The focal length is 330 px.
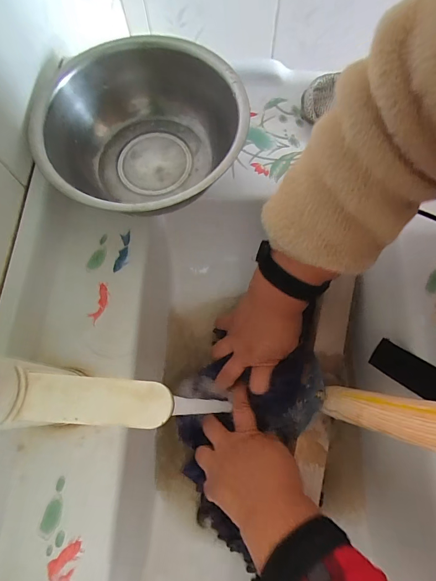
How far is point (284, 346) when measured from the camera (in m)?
0.37

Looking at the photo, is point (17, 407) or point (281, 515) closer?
point (17, 407)

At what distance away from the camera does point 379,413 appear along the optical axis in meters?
0.24

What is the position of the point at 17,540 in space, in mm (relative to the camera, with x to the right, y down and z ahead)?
(-170, 212, 280)

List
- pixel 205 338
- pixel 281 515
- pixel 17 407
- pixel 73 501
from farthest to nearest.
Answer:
pixel 205 338
pixel 73 501
pixel 281 515
pixel 17 407

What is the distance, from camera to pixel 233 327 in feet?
1.28

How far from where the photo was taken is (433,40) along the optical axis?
0.17 meters

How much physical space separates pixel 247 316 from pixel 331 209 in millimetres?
160

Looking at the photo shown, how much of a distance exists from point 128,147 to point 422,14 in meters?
0.32

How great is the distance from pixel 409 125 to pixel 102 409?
24.8cm

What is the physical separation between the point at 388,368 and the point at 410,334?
7.3 cm

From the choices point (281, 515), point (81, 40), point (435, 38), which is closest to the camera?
point (435, 38)

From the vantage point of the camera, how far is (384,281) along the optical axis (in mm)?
380

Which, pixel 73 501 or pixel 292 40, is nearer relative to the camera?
pixel 73 501

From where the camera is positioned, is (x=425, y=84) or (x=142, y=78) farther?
(x=142, y=78)

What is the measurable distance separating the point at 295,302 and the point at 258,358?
9.3 centimetres

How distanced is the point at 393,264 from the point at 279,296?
5.91 inches

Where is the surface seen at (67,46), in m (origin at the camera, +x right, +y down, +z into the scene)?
(-0.371, -0.601, 0.812)

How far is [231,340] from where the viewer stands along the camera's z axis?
0.40 metres

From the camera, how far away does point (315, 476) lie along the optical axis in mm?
351

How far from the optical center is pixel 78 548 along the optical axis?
28.2 centimetres

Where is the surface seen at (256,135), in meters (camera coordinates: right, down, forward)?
(0.048, -0.192, 0.410)

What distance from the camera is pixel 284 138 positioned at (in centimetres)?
40.9
